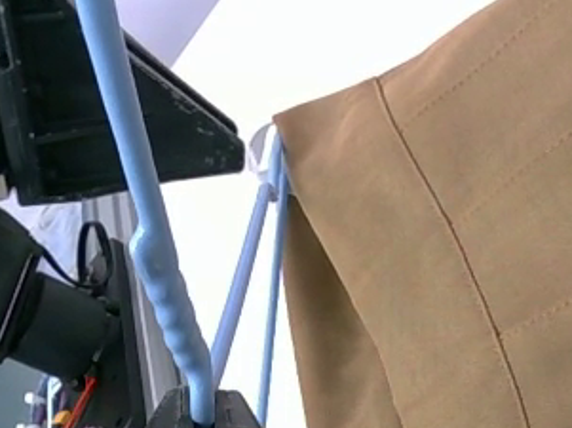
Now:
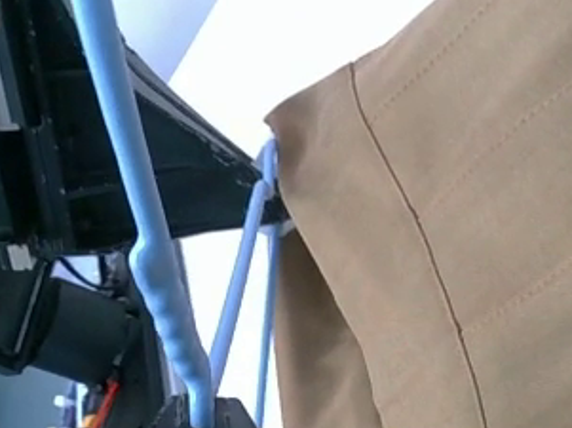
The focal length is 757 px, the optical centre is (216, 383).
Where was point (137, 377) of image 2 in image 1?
[115, 374]
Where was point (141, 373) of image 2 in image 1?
[120, 370]
